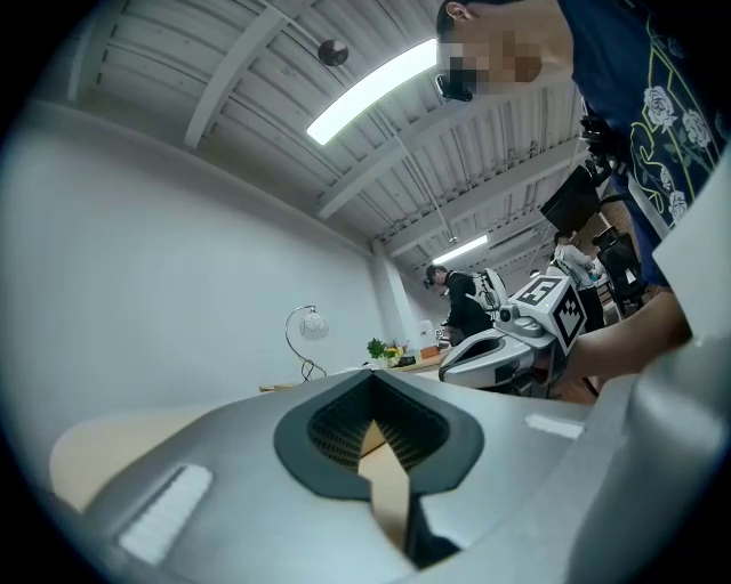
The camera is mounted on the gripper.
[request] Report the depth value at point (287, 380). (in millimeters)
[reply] Looking through the camera, point (287, 380) is about 1138 millimeters away.
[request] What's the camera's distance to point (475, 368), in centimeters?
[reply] Seen from the camera, point (475, 368) lies at a depth of 13.5 centimeters.
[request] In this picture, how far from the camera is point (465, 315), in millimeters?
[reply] The distance from the camera to point (465, 315) is 1160 millimeters.
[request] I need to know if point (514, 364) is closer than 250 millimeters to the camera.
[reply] yep
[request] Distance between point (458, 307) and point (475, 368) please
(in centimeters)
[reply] Point (458, 307) and point (475, 368) are 120.2 centimeters apart.
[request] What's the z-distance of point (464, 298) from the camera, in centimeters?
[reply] The distance from the camera to point (464, 298) is 116.4 centimeters.
